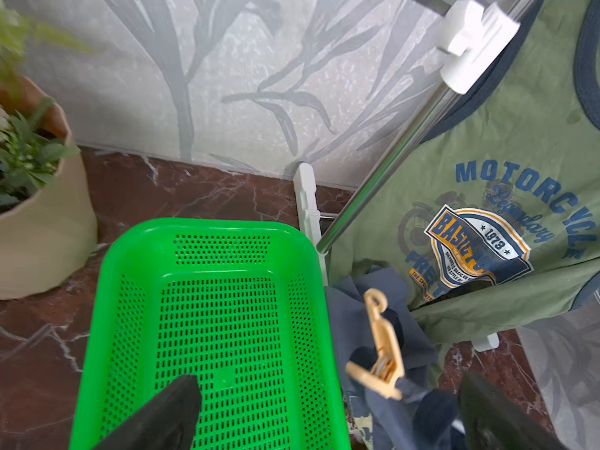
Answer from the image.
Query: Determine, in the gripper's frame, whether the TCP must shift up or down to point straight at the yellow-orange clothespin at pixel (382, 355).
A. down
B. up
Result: A. down
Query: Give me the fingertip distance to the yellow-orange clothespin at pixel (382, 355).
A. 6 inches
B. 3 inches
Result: B. 3 inches
